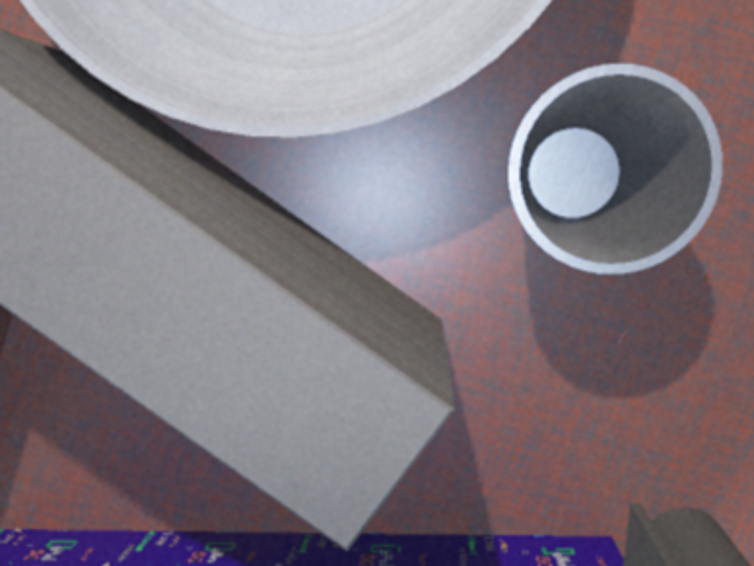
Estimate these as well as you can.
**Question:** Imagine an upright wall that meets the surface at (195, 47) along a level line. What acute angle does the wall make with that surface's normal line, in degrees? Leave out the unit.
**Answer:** 49

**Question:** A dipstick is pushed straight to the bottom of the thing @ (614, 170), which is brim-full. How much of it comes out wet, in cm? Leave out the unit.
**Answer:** 5

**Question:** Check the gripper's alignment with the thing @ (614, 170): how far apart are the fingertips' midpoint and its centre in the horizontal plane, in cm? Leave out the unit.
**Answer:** 8

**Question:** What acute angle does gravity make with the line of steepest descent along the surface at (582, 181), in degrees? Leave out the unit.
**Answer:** 90

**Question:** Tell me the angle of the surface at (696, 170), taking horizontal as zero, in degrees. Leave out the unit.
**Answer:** 82

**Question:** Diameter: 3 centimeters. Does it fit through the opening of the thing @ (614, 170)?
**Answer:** Yep

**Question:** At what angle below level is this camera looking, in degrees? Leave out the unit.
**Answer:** 81

